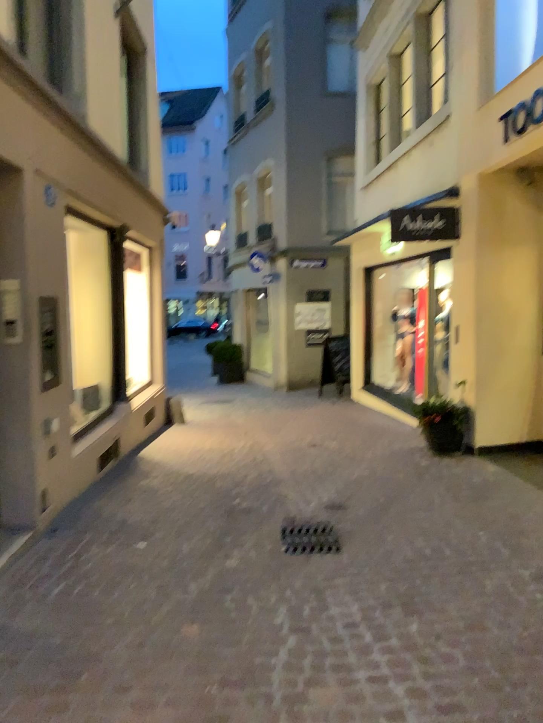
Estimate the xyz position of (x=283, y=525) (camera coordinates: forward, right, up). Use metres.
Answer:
(4.11, 0.09, -1.18)

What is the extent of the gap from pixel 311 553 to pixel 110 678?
65.0 inches

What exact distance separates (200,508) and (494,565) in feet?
6.88

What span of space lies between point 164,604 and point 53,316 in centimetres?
234

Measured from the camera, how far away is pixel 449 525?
13.2 feet

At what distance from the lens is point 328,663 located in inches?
94.6

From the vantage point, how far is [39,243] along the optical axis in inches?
162

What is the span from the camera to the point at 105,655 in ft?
8.10

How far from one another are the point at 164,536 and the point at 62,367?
1495 millimetres

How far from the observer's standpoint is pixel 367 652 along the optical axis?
2482mm

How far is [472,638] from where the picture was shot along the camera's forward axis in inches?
101

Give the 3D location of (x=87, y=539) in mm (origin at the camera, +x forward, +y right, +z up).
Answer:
(3844, -1169, -1191)

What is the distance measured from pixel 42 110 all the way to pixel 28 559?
9.61 ft

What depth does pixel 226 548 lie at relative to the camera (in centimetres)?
376

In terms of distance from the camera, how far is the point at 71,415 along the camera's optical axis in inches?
179

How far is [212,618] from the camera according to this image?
2.82 metres

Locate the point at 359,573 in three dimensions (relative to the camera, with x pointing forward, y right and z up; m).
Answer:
(3.39, 0.50, -1.24)
